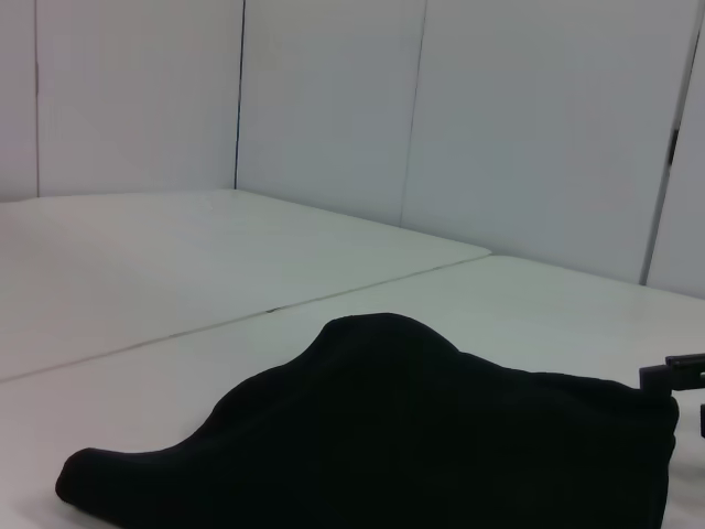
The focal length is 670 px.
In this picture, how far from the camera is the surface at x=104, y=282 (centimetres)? 64.7
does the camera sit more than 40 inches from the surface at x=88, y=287 no
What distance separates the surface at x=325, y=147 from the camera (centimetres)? 116.7
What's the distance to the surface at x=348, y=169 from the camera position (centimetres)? 114.6
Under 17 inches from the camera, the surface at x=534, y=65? no
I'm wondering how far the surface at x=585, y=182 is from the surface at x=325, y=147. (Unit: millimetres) 450
